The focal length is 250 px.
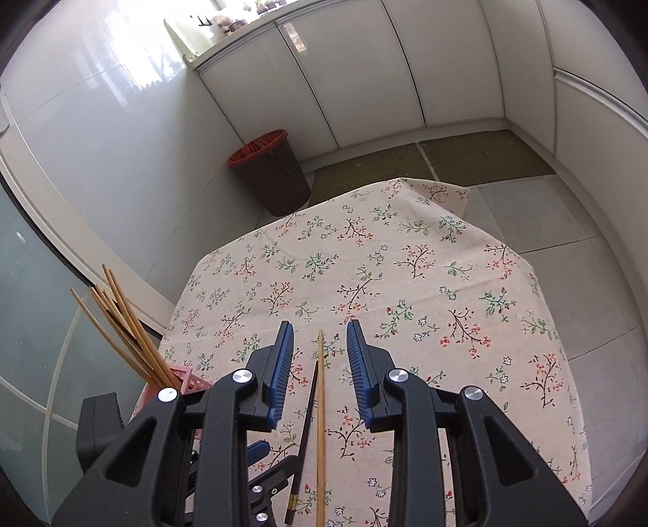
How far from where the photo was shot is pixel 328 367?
263 millimetres

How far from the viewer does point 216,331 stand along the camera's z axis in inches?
14.66

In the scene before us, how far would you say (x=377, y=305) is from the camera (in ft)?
0.942

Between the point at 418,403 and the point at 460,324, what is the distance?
20.2 centimetres

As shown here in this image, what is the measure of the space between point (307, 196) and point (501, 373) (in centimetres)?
95.5

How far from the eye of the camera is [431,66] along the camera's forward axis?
649mm

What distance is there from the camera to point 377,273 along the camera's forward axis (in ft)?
1.035

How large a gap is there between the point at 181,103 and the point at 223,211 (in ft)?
1.547

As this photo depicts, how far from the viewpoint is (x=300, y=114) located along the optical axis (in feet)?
2.968

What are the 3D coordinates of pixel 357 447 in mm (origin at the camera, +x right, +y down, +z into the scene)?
(37, 172, 193)

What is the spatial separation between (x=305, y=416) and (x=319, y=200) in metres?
0.855

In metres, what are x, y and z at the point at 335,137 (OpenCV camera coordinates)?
(0.068, -0.570, 0.982)

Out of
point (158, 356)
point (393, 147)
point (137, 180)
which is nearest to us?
point (158, 356)

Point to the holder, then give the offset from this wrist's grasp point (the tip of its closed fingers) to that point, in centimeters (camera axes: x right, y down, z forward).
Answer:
(186, 379), offset (-13.0, 7.2, 7.2)

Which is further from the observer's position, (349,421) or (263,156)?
(263,156)

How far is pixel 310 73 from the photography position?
0.753 meters

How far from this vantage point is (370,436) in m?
0.196

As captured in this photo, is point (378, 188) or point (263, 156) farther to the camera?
point (263, 156)
